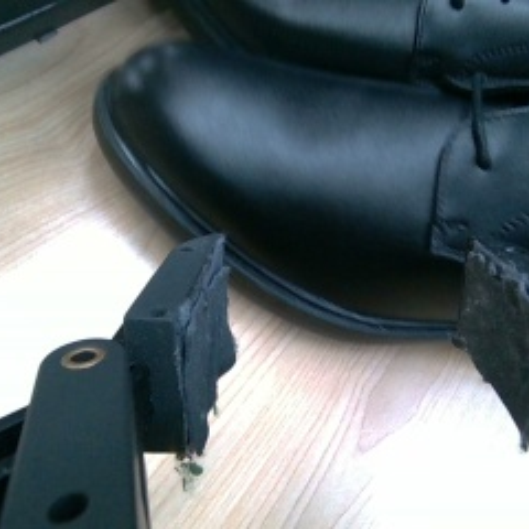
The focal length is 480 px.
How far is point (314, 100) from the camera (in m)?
0.18
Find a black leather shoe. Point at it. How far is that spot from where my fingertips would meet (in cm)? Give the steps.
Where the fingertips would meet: at (340, 273), depth ~ 11.2 cm
Black leather shoe: at (351, 173), depth ~ 17.1 cm
Ahead = object depth - fingertip depth = 17.1 - 11.2 = 5.9 cm
Right of the fingertips ~ 0.9 cm
Down from the fingertips ~ -3.5 cm
Total distance = sqrt(ahead**2 + right**2 + down**2) = sqrt(5.9**2 + 0.9**2 + (-3.5)**2) = 6.9 cm
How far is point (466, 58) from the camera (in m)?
0.19
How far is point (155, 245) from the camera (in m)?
0.20
